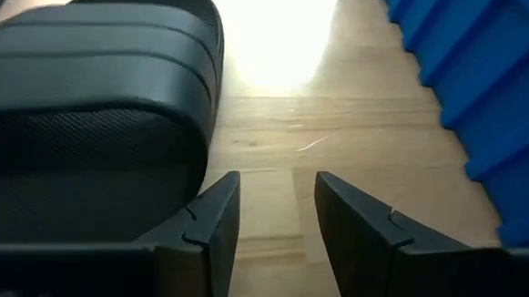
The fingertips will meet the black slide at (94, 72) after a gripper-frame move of 6 centimetres left, 4 centimetres up and 0 centimetres forward.
